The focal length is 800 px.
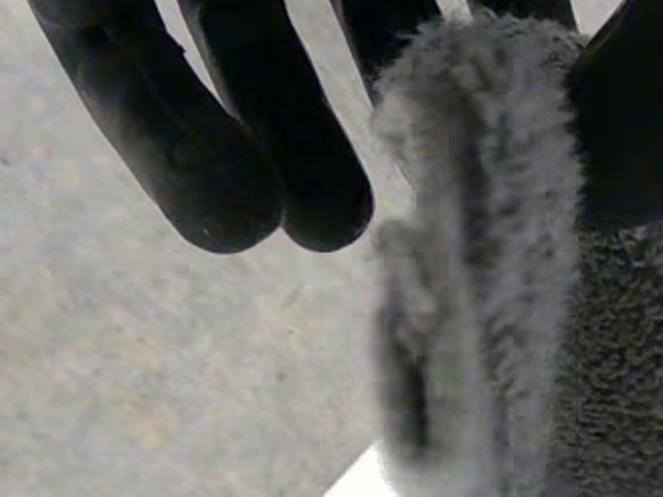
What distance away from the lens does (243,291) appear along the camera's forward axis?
69.2 centimetres

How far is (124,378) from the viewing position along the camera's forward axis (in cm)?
66.4

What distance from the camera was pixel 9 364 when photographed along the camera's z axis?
0.647 m

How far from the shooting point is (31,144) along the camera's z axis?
0.666 m

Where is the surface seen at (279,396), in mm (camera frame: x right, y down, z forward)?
(-42, 127, 690)

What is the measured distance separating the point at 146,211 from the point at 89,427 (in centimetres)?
17.8

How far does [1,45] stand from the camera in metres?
0.667

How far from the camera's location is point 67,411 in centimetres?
65.3

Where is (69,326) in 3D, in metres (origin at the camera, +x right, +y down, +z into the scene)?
(-0.203, 0.061, 0.660)

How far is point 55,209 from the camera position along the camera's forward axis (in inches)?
26.17

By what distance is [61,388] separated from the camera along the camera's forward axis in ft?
2.145

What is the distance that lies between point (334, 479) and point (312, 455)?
2.9 cm

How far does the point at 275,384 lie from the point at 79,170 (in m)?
0.236

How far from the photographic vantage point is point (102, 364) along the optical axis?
66.2 cm

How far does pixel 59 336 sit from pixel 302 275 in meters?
0.197

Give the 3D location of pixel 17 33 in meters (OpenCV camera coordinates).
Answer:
(-0.245, -0.171, 0.671)
